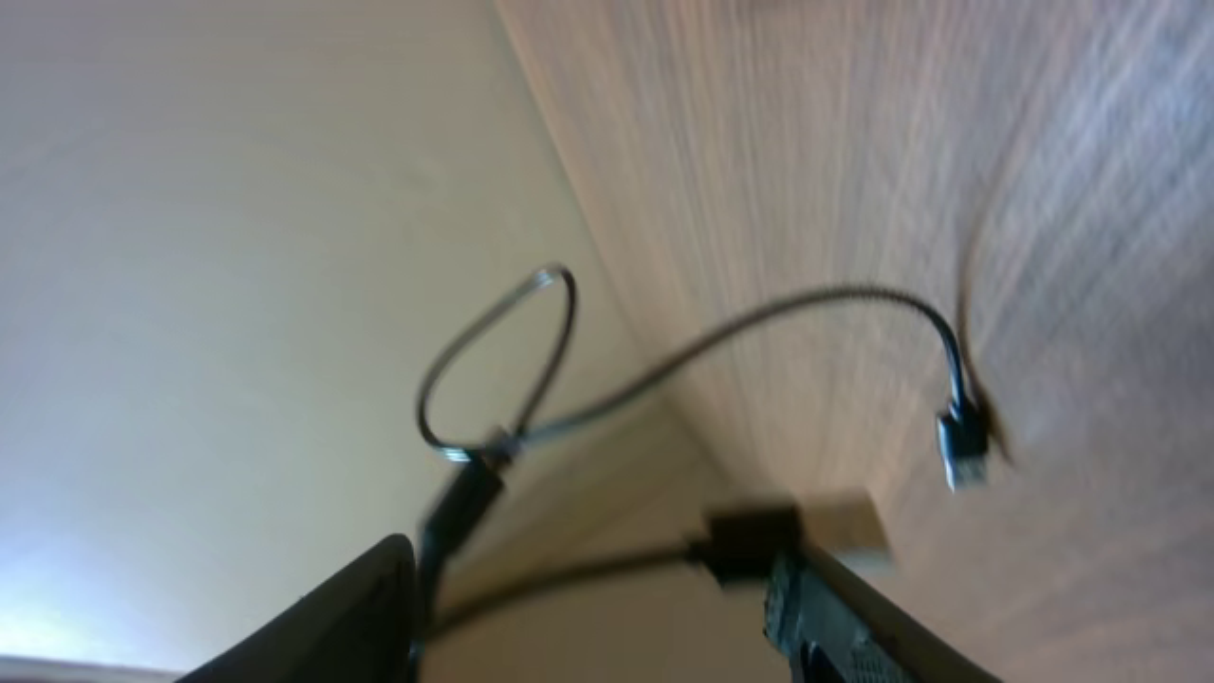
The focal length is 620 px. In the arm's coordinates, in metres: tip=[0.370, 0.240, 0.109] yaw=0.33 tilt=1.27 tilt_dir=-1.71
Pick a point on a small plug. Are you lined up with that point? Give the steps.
Small plug: pixel (958, 424)
Spot straight below the gripper: (1187, 152)
Offset right in the picture ≈ 0.052 m, after correcting for the viewing angle (in raw pixels, the point is left of the landing spot)
Offset up in the picture ≈ -0.114 m
Picture right, in the arm's axes = (cos(yaw), sin(yaw)) = (cos(0.33), sin(0.33)) = (0.946, 0.324)
Picture up, in the arm's axes = (-sin(yaw), cos(yaw)) = (-0.324, 0.946)
Move = offset right × picture right + offset up × picture up = 0.052 × (0.946, 0.324) + (-0.114) × (-0.324, 0.946) = (0.086, -0.091) m
Target = tip + move = (0.370, 0.240) + (0.086, -0.091) = (0.456, 0.149) m
Length of the move = √(0.086² + (-0.091)²) = 0.125 m
Lined up (within 0.02 m)? 0.125 ≥ 0.02, so no
